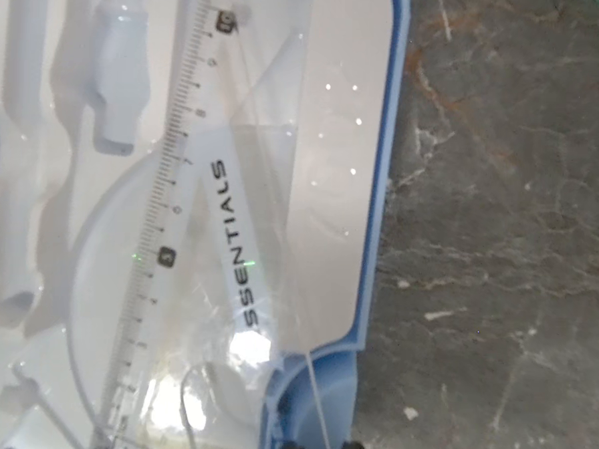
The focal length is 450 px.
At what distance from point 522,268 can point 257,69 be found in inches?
3.21

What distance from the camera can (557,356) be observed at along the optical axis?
0.117 meters

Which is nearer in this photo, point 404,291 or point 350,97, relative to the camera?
point 350,97

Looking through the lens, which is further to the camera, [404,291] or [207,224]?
[404,291]

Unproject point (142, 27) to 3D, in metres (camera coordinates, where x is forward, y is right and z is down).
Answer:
(0.095, -0.032, -0.039)

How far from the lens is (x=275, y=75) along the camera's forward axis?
3.65 inches

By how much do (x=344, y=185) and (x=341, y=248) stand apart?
0.041 feet

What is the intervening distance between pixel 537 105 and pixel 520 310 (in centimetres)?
5.0

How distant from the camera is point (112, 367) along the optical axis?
10.3cm

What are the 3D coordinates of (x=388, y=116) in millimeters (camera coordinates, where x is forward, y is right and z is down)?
(95, 19, -22)

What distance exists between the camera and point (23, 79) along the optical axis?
3.76 inches

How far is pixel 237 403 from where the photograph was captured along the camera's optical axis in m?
0.101

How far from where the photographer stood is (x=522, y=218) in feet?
0.370

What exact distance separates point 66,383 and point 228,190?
5.5 cm

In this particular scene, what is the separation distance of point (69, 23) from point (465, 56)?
0.293 feet

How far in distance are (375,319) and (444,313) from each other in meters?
0.018

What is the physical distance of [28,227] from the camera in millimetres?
97

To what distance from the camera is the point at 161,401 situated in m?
0.103

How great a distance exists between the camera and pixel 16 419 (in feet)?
0.350

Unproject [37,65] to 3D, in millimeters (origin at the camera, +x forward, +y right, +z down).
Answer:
(95, -53, -31)
